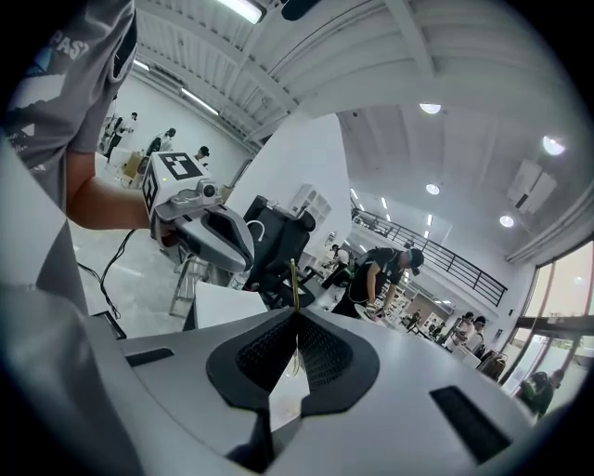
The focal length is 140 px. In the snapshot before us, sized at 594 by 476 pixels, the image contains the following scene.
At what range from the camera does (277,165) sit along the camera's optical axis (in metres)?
1.614

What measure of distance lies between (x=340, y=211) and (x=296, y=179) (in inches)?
73.84

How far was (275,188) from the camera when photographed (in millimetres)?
2482

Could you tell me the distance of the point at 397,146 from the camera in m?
3.671

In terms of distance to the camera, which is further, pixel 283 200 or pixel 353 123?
pixel 353 123

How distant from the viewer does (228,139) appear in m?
3.519

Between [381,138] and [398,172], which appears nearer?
[381,138]

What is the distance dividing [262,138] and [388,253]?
3470mm

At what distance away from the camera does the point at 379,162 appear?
16.058ft

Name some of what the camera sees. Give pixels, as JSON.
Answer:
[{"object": "thin spoon handle", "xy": [294, 280]}]

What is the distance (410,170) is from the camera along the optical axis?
4.094m

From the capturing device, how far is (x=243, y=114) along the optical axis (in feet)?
8.225

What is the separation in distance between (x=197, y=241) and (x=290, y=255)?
1.353 metres

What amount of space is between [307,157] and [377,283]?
2463 millimetres

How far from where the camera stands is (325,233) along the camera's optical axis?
12.762 ft

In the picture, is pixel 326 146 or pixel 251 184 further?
pixel 326 146

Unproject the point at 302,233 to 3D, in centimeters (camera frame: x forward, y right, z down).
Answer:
(159.8, 4.2, -3.8)

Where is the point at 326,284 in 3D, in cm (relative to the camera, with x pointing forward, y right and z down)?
(372.2, 77.1, 132.7)
